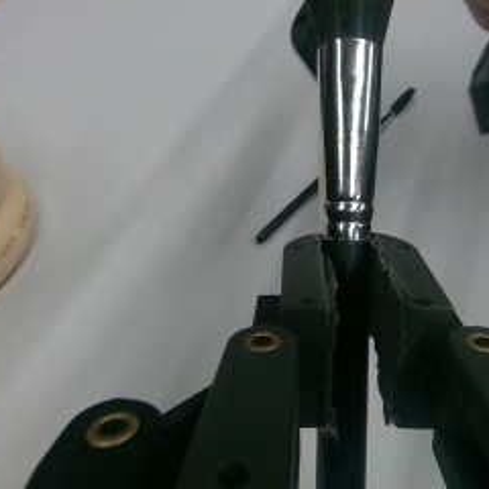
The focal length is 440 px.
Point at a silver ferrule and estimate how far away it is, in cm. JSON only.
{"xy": [347, 56], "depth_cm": 8.7}
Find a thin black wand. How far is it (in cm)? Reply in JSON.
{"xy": [402, 102], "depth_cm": 31.6}
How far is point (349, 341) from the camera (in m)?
0.090
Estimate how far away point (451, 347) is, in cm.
6.8
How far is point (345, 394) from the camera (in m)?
0.089
